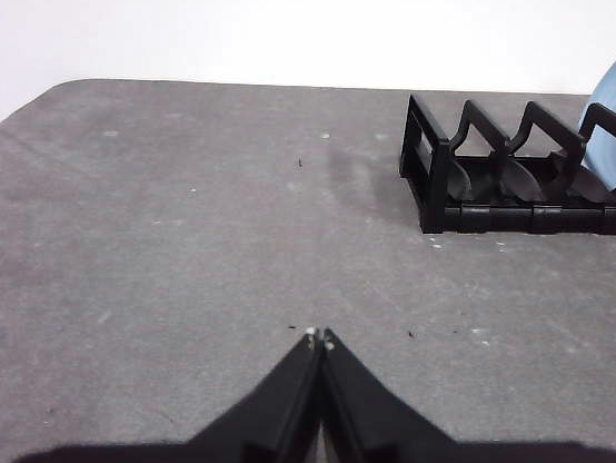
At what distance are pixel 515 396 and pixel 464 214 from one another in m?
0.167

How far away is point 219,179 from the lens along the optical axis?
46.4cm

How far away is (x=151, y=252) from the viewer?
0.363 meters

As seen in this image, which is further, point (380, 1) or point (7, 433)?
point (380, 1)

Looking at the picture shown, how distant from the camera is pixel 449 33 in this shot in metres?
0.704

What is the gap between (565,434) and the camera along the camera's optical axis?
0.802 feet

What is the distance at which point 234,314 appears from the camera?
1.015 ft

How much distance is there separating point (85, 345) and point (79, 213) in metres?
0.154

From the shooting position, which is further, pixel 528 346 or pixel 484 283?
pixel 484 283

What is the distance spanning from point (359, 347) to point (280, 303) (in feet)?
0.197

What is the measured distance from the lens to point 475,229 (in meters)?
0.403

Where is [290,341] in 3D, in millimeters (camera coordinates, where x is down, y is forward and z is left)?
(64, 292, 10)

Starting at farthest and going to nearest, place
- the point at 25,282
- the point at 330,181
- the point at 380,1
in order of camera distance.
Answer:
1. the point at 380,1
2. the point at 330,181
3. the point at 25,282

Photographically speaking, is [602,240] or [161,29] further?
[161,29]

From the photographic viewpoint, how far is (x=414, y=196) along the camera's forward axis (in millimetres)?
449

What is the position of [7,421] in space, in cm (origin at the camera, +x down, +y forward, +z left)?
(9.0, 24.1, 14.3)

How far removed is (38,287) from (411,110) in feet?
1.083

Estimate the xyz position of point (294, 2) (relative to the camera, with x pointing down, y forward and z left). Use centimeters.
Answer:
(-30.1, 67.7, 1.8)

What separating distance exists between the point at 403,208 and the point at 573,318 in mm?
161

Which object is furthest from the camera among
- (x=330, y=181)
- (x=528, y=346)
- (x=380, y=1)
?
(x=380, y=1)

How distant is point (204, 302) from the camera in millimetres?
318

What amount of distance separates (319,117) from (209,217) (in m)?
0.265

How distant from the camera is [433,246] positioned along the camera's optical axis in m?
0.383
